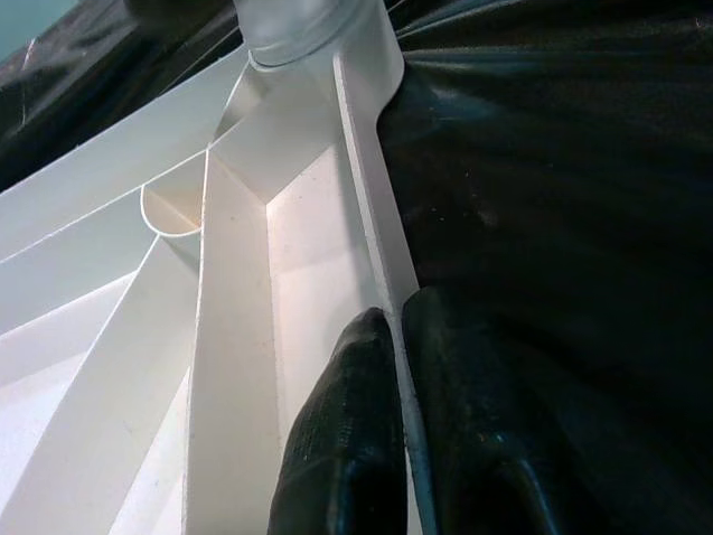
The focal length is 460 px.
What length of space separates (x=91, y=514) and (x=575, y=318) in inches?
5.99

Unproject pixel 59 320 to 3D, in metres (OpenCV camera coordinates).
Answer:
(-0.146, 0.026, 0.223)

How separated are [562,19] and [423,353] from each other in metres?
0.154

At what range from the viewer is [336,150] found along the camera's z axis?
0.605ft

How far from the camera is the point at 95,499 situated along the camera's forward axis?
5.57 inches

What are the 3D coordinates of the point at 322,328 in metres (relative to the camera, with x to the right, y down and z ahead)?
(-0.010, 0.019, 0.143)

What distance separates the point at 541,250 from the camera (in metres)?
0.124

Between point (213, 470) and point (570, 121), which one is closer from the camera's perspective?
point (213, 470)

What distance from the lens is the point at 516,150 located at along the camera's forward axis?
0.476ft

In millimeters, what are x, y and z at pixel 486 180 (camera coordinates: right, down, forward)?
(41, -27, 143)

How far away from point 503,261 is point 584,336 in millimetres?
29

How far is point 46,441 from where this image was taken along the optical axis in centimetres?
14.1

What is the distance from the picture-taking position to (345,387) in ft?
0.218

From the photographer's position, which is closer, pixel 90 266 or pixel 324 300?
pixel 324 300

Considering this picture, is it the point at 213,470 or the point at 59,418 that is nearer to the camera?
the point at 213,470

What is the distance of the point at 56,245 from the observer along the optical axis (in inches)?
7.99

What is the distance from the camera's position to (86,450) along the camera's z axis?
14.4 centimetres

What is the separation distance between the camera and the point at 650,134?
130 millimetres

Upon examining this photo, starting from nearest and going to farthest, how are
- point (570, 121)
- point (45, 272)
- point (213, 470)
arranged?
point (213, 470) → point (570, 121) → point (45, 272)

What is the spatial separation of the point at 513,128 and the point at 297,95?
81 millimetres

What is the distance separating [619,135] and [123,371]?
17.4 centimetres

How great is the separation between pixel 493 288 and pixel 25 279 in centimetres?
21.2

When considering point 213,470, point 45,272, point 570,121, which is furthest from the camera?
point 45,272
